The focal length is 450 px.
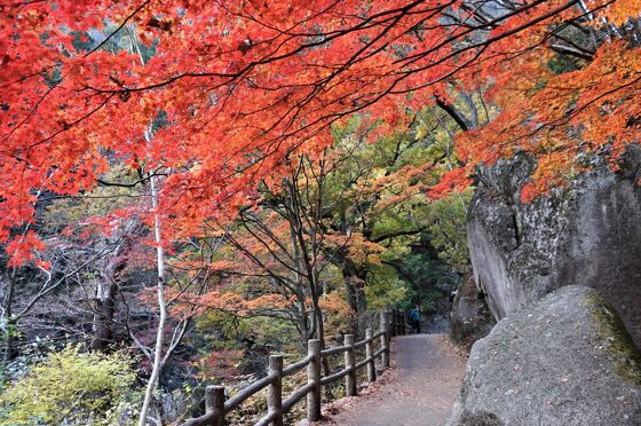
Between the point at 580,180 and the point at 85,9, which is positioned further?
the point at 580,180

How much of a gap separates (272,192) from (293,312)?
8.06ft

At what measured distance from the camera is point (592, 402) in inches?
150

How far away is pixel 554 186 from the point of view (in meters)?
8.37

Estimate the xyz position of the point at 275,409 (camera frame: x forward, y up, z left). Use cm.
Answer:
(493, -214, 49)

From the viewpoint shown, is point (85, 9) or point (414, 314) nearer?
point (85, 9)

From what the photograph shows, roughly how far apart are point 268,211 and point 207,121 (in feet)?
25.1

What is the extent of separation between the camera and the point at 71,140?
3.38 meters

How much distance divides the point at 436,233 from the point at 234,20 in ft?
50.1

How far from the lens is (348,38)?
4.17 meters

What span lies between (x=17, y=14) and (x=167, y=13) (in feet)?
2.84

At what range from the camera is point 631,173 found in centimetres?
758

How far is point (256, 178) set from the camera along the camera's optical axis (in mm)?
5105

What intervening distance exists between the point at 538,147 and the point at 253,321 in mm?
8604

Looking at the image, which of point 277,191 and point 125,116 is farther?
point 277,191

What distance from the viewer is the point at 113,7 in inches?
110

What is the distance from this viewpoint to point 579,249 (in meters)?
7.84

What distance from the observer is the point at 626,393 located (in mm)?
3808

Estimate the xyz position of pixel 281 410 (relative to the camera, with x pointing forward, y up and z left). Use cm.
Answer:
(499, -218, 44)

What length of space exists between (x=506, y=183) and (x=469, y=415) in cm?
666

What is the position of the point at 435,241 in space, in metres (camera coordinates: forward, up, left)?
(17.90, -1.11, -4.58)

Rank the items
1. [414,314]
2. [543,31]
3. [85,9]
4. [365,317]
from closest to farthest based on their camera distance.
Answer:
[85,9]
[543,31]
[365,317]
[414,314]

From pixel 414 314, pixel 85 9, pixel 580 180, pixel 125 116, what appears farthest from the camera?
pixel 414 314
